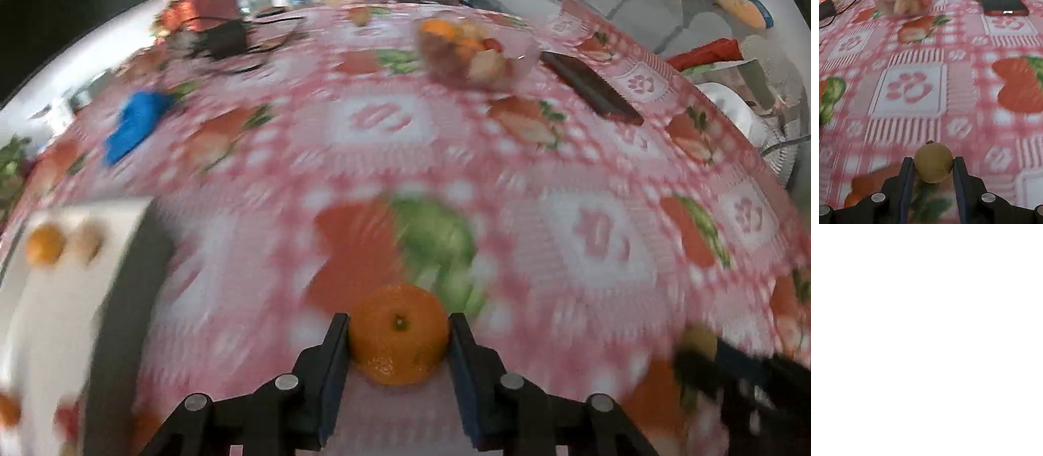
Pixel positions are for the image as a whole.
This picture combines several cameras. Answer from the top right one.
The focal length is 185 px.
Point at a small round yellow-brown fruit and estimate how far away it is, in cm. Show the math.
Location: (933, 163)
Edges: (926, 182), (939, 143)
Size in the image = √((939 − 926)² + (182 − 143)²) = 41 px
Physical size ≈ 2.6 cm
Distance = focal length × physical size ÷ size in the image = 185 × 2.6 ÷ 41 = 11.7 cm
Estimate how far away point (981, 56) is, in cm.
19.3
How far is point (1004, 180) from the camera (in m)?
0.12
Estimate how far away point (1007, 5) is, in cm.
24.6
